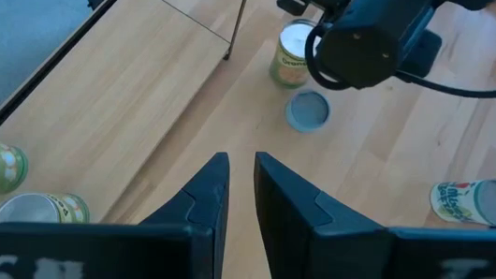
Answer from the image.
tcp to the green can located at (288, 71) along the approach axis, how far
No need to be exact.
approximately 365 millimetres

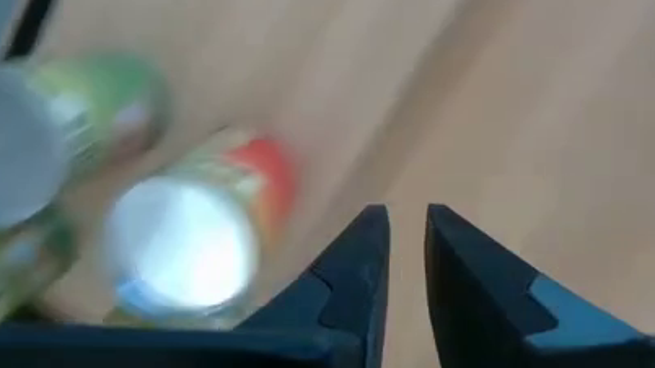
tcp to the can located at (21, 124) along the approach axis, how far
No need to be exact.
approximately 108 millimetres

